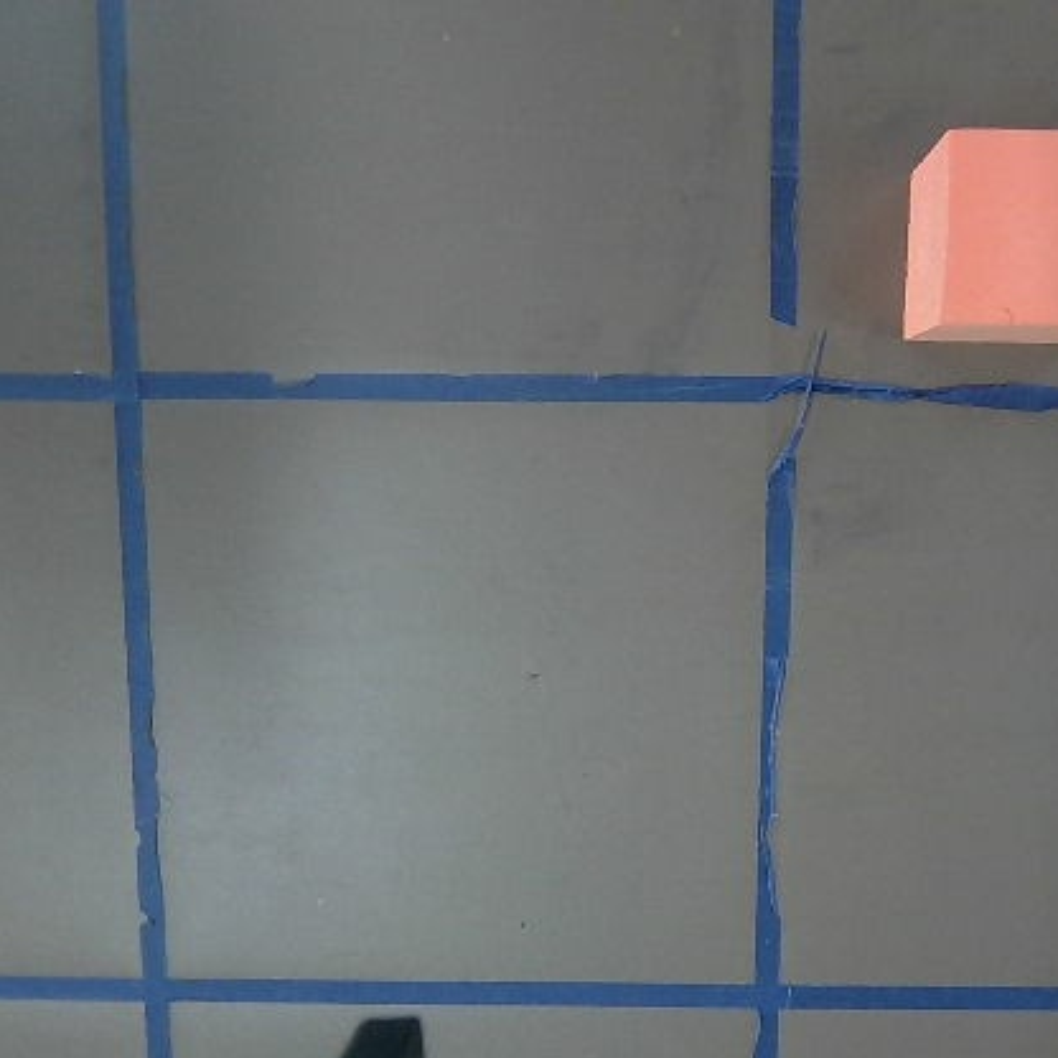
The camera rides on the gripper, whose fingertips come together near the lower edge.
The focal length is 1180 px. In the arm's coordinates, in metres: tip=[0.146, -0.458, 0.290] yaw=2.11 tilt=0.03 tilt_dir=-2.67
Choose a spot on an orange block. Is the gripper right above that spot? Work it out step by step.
Orange block: at (1021, 214)
Going straight down, the gripper lands at: (725, 706)
Offset right in the image: about 0.095 m
Offset up in the image: about 0.166 m
Image right, in the arm's axes = (cos(yaw), sin(yaw)) = (cos(2.11), sin(2.11)) = (-0.513, 0.858)
Image up, in the arm's axes = (-sin(yaw), cos(yaw)) = (-0.858, -0.513)
Move = offset right * image right + offset up * image up = 0.095 * (-0.513, 0.858) + 0.166 * (-0.858, -0.513) = (-0.191, -0.004) m
New position = tip + move = (0.146, -0.458) + (-0.191, -0.004) = (-0.045, -0.462) m
Distance to move = sqrt((-0.191)^2 + (-0.004)^2) = 0.191 m
Lined up (within 0.02 m)? 0.191 >= 0.02, so no
